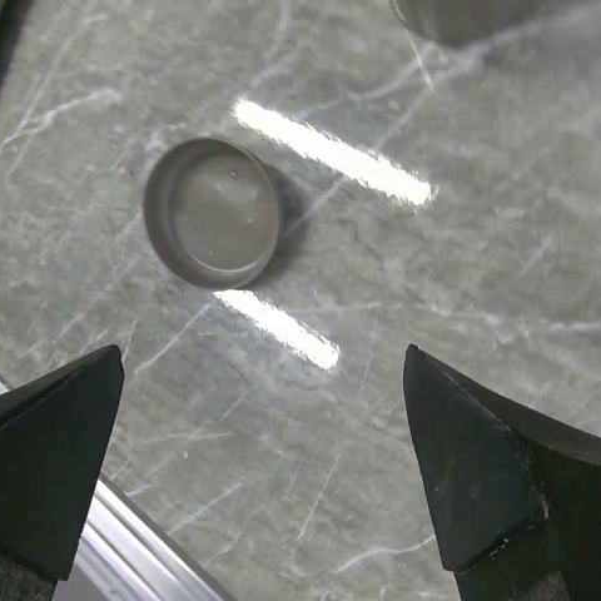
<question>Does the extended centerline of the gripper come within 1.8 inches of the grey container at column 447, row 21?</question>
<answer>No.</answer>
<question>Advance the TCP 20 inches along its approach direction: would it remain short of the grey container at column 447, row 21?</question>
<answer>No.</answer>
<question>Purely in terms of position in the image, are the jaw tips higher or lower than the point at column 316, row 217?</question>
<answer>Lower.</answer>
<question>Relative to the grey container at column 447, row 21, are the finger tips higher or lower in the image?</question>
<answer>Lower.</answer>
